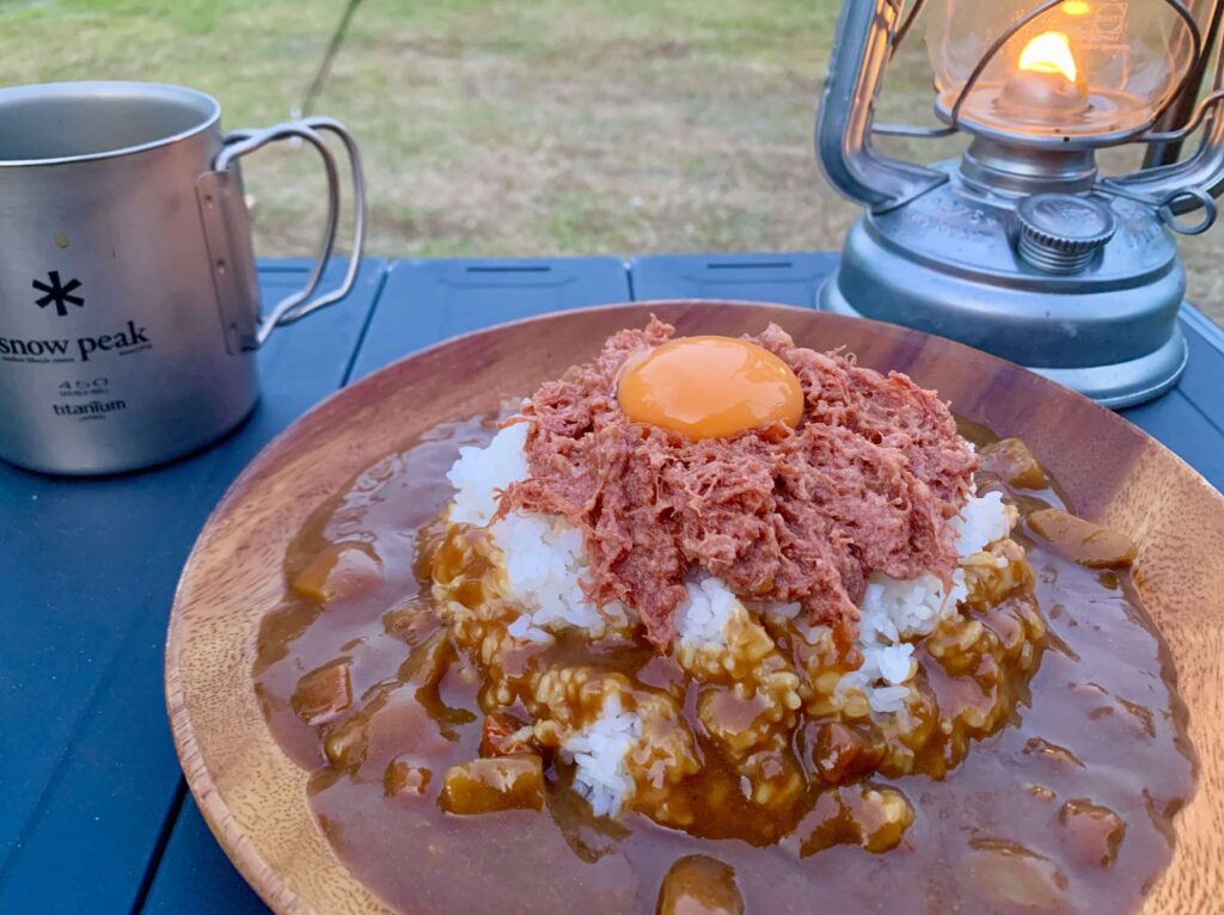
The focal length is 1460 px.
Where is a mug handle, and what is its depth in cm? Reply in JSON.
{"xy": [330, 225], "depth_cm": 39.8}
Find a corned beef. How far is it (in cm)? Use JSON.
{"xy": [750, 487], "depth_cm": 29.8}
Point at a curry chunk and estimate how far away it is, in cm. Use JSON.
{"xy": [1082, 540], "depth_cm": 32.4}
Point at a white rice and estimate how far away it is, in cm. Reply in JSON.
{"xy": [697, 619], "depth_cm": 29.7}
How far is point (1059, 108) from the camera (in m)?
0.405
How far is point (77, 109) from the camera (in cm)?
37.0
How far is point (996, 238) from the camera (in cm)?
39.3
